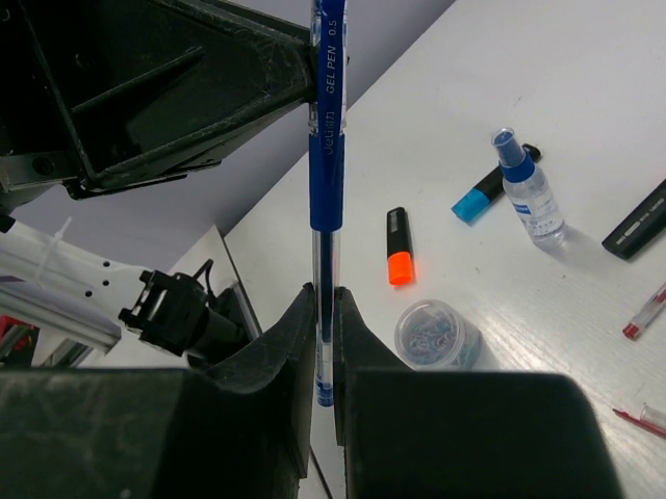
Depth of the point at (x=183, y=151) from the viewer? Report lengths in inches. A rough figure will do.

5 inches

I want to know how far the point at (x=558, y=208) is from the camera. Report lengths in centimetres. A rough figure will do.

35 centimetres

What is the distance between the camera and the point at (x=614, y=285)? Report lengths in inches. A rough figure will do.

12 inches

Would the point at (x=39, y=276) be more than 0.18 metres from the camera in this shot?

yes

